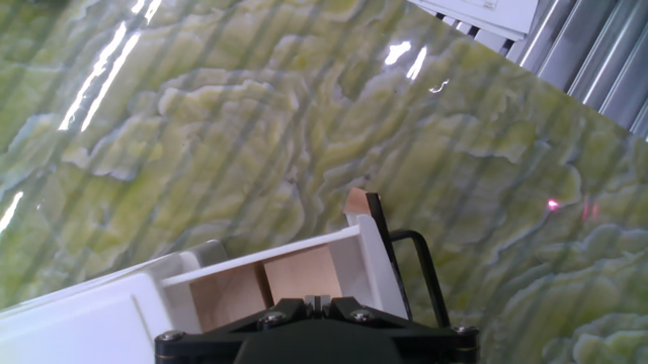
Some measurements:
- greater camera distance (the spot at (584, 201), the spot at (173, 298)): spot at (584, 201)
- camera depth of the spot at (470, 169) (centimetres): 49.1
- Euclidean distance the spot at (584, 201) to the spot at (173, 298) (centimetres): 42.5
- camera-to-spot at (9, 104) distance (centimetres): 48.7
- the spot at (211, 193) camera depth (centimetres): 48.7
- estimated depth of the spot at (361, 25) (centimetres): 49.6
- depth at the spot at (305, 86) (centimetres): 49.2
